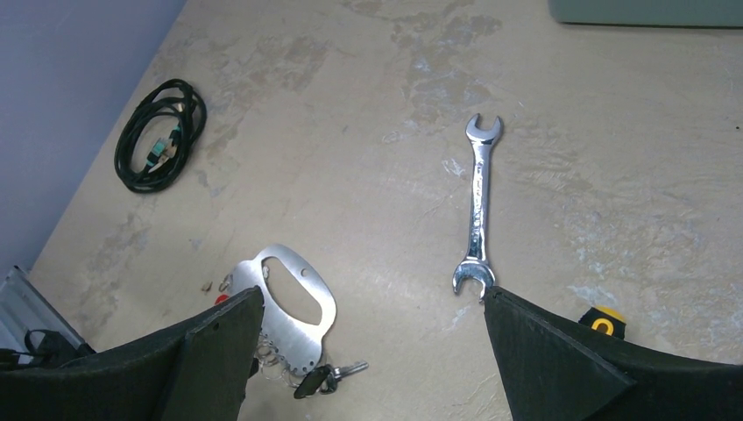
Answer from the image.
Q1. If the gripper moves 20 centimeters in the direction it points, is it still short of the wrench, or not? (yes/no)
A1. no

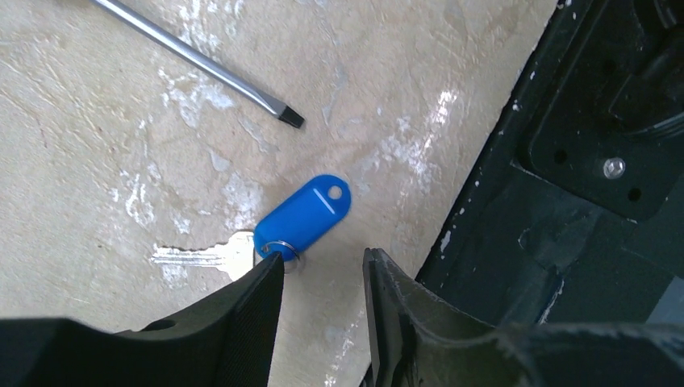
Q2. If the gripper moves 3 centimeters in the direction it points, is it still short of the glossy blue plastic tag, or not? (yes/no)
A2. no

